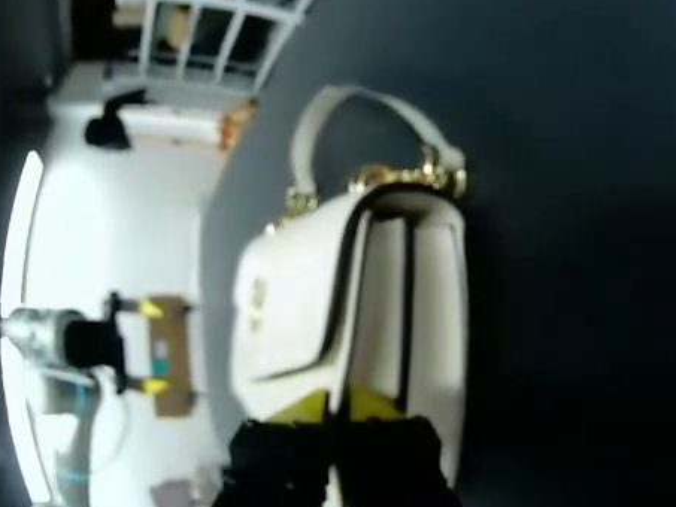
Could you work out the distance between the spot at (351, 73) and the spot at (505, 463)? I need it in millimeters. It comes to 267mm.
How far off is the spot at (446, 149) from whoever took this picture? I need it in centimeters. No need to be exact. 14cm.
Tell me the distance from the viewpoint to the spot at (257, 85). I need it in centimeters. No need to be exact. Depth: 317cm.
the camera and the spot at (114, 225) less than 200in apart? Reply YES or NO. YES
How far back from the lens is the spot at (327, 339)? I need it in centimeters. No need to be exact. Close to 11cm.
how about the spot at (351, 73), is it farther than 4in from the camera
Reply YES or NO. YES
